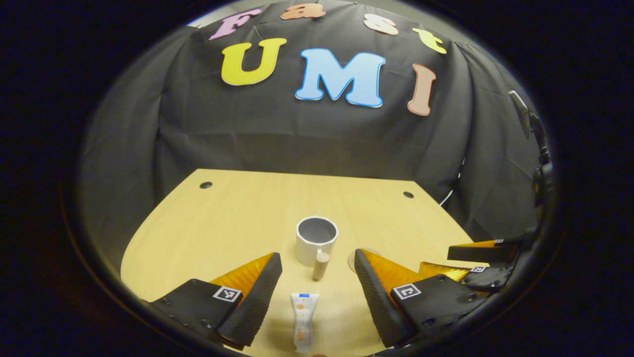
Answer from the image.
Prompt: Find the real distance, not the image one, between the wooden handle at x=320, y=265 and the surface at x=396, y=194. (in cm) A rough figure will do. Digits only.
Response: 57

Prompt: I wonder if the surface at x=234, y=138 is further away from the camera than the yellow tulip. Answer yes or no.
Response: yellow tulip not found

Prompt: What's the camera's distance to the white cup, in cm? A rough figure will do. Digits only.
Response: 32

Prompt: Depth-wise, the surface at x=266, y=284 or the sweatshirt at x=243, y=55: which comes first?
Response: sweatshirt not visible

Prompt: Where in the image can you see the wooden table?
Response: x=223, y=227

